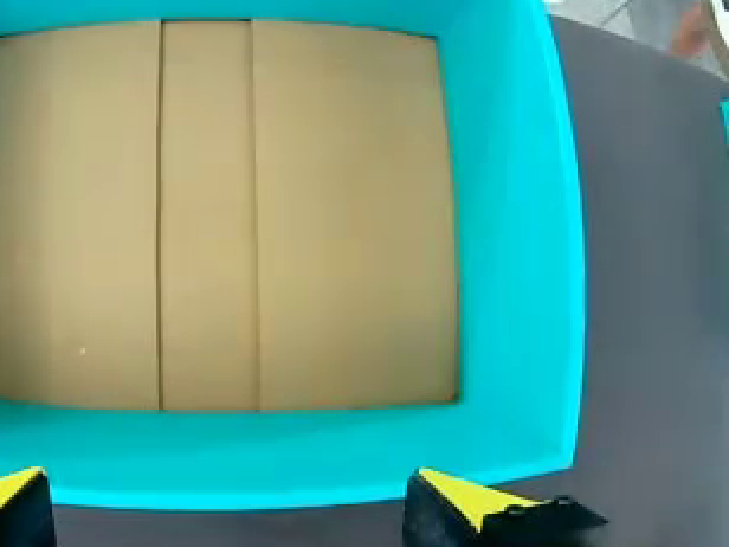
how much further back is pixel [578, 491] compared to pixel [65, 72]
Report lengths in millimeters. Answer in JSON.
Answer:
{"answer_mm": 113}
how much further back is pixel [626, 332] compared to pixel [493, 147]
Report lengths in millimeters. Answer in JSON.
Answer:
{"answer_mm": 112}
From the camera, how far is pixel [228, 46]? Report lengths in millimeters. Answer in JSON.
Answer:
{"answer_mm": 324}
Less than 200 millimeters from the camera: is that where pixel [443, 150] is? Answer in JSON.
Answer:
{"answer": false}
